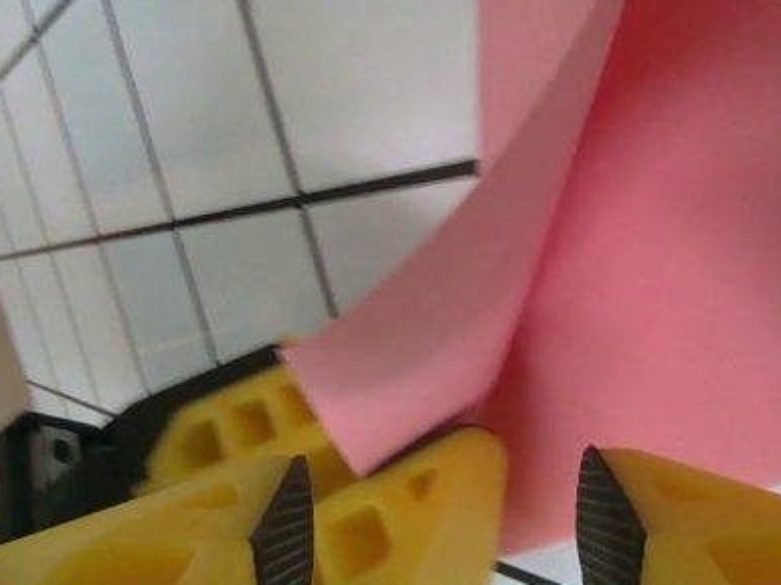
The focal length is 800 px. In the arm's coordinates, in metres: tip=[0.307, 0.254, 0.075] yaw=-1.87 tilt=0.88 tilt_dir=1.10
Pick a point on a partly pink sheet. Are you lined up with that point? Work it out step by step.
Partly pink sheet: at (741, 310)
Spot straight below the gripper: (729, 325)
Error right in the picture ~ 0.002 m
Error up in the picture ~ 0.003 m
Picture right, in the arm's axes = (cos(yaw), sin(yaw)) = (cos(-1.87), sin(-1.87)) = (-0.295, -0.956)
Picture up, in the arm's axes = (-sin(yaw), cos(yaw)) = (0.956, -0.295)
Move = error right * picture right + error up * picture up = 0.002 * (-0.295, -0.956) + 0.003 * (0.956, -0.295) = (0.002, -0.003) m
New position = tip + move = (0.307, 0.254) + (0.002, -0.003) = (0.309, 0.251) m
Length of the move = sqrt(0.002**2 + (-0.003)**2) = 0.004 m
Lined up (within 0.02 m)? 0.004 < 0.02, so yes
